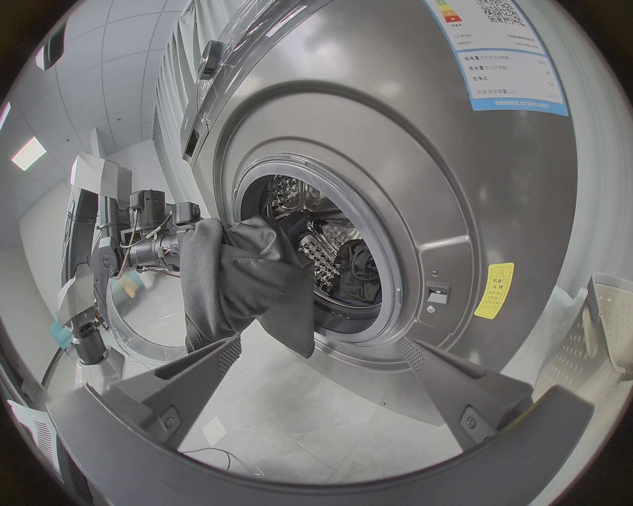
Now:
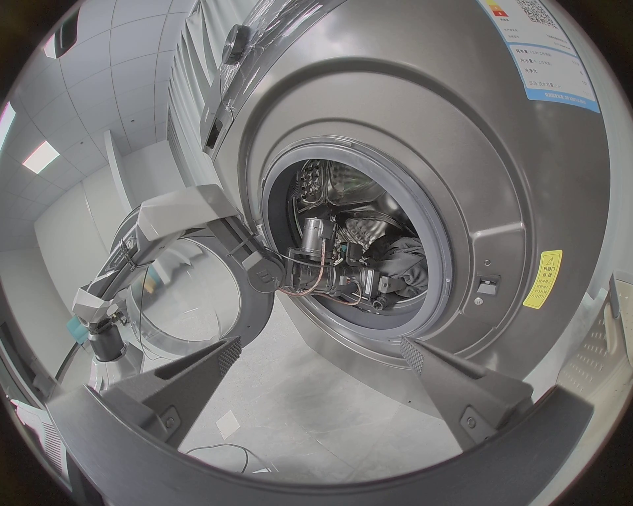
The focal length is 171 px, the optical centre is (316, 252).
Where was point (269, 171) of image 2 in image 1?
[240, 183]
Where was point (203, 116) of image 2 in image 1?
[183, 124]
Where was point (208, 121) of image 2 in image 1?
[187, 130]
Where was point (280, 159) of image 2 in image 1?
[248, 173]
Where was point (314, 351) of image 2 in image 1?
[293, 355]
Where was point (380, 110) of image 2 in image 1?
[331, 130]
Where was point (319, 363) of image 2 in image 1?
[298, 367]
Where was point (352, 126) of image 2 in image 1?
[308, 145]
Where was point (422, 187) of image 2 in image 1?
[369, 203]
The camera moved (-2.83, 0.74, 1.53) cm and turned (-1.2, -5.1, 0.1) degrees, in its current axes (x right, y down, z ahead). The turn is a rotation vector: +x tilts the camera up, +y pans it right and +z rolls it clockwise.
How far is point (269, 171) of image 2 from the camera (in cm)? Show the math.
In image 1: (240, 183)
Lens distortion: too large to triangulate
Estimated depth ~ 23.7 cm
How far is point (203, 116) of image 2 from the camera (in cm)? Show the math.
In image 1: (183, 124)
Lens distortion: too large to triangulate
Estimated depth ~ 26.8 cm
